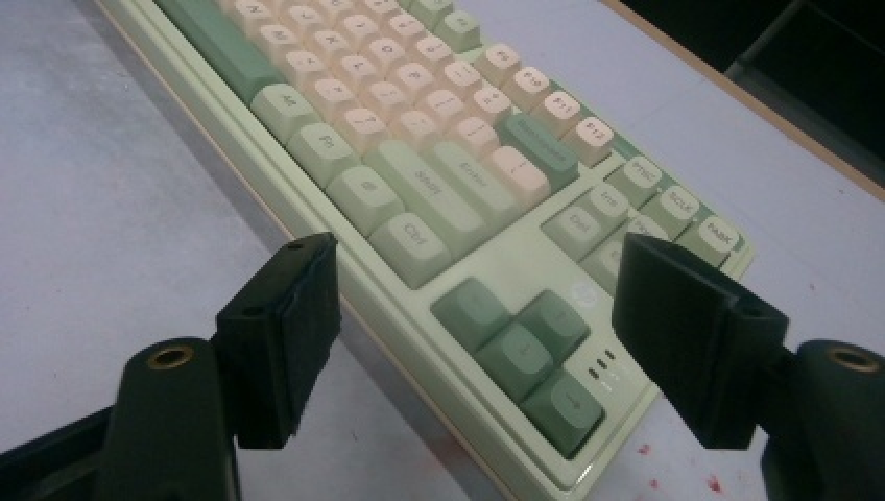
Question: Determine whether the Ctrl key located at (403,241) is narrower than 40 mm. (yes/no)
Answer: Yes.

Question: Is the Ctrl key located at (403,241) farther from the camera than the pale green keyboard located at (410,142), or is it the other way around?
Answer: pale green keyboard

